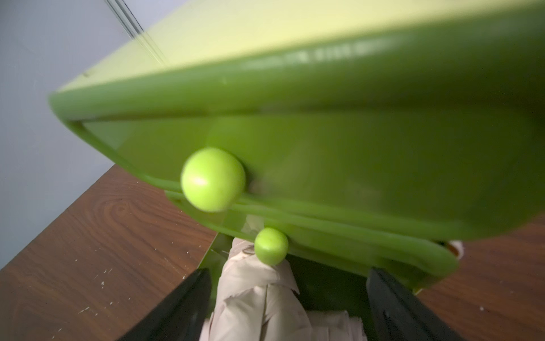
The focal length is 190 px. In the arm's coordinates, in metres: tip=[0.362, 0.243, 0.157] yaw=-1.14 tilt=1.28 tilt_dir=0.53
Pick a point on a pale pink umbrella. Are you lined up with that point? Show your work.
Pale pink umbrella: pixel (259, 301)
Going straight down, the gripper lands at: (321, 329)
Error right in the picture ≈ -0.033 m
Error up in the picture ≈ 0.005 m
Picture right, in the arm's axes = (cos(yaw), sin(yaw)) = (cos(-1.14), sin(-1.14)) = (0.418, -0.909)
Picture up, in the arm's axes = (-sin(yaw), cos(yaw)) = (0.909, 0.418)
Move = error right · picture right + error up · picture up = -0.033 · (0.418, -0.909) + 0.005 · (0.909, 0.418) = (-0.009, 0.032) m
New position = tip + move = (0.362, 0.243) + (-0.009, 0.032) = (0.353, 0.275) m
Length of the move = √((-0.009)² + 0.032²) = 0.033 m
Lined up (within 0.02 m)? 0.033 ≥ 0.02, so no
